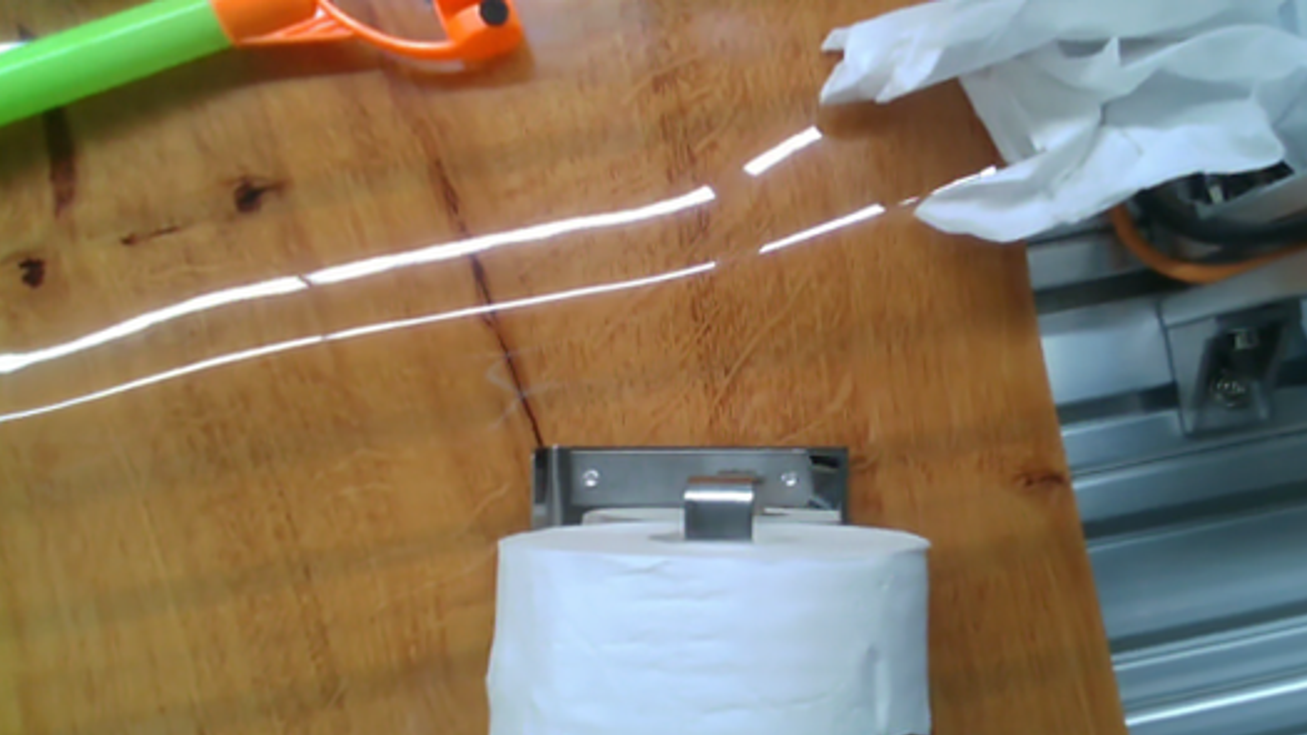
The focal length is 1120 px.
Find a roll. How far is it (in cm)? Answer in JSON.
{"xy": [708, 661], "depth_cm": 25.0}
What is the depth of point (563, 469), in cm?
36.0
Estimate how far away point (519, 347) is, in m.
0.367
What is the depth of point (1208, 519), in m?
0.378
